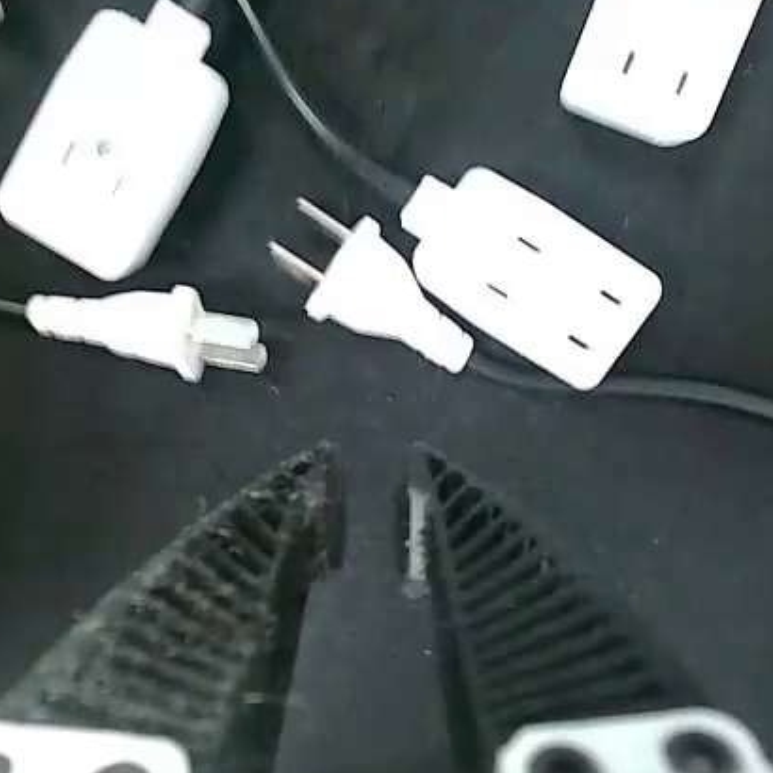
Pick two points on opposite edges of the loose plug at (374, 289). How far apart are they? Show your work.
Physical size ≈ 2.1 cm
Edges: (335, 321), (406, 264)
Size in pixels = sqrt((406 - 335)^2 + (321 - 264)^2) = 91 px
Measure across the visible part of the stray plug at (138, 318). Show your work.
Physical size ≈ 4.8 cm
Edges: (67, 296), (267, 358)
Size in pixels = sqrt((267 - 67)^2 + (358 - 296)^2) = 209 px
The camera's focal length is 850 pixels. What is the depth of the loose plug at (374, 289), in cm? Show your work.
Depth = focal length * physical size / size in pixels = 850 * 2.1 / 91 = 19.6 cm
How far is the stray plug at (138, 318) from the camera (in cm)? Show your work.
Depth = focal length * physical size / size in pixels = 850 * 4.8 / 209 = 19.5 cm
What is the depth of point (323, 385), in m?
0.207
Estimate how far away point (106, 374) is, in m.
0.207
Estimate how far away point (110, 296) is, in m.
0.203
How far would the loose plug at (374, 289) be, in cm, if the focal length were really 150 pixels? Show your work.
Depth = focal length * physical size / size in pixels = 150 * 2.1 / 91 = 3.5 cm
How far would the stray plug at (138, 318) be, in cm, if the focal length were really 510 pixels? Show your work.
Depth = focal length * physical size / size in pixels = 510 * 4.8 / 209 = 11.7 cm
